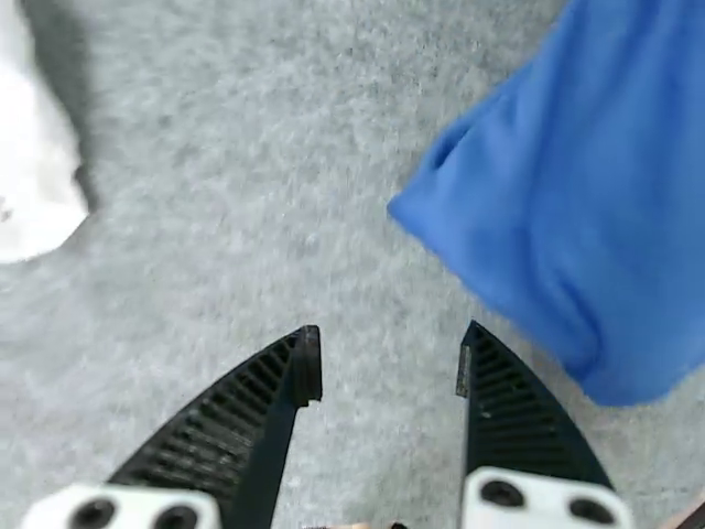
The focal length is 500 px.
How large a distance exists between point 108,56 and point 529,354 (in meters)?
0.211

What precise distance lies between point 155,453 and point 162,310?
0.471 ft

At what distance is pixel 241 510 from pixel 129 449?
0.683 feet

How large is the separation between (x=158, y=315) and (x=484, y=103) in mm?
161

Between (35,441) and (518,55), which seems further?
(35,441)

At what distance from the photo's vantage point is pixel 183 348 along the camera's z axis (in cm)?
23.1

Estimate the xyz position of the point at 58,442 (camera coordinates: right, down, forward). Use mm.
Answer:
(-144, 93, 257)

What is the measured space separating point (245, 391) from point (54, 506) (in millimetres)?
40

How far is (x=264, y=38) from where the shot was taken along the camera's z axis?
0.570ft

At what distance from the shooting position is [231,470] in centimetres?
8.3

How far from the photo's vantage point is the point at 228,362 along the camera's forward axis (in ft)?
0.767

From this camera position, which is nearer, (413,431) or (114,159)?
(114,159)

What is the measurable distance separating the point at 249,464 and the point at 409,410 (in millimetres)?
171

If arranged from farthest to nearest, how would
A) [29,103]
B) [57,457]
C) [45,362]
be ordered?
1. [57,457]
2. [45,362]
3. [29,103]

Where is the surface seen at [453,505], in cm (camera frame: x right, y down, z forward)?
(6.1, 13.2, 27.2)

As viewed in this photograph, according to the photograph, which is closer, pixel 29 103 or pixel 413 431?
pixel 29 103

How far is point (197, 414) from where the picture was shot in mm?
96

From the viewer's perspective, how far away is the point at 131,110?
18.5 centimetres

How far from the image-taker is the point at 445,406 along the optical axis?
0.244 m

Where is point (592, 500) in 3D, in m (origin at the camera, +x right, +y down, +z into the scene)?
(0.036, 0.035, 0.073)

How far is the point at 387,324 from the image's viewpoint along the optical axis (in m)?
0.225

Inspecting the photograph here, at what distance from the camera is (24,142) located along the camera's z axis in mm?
166

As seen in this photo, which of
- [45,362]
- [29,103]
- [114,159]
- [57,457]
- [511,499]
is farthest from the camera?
[57,457]
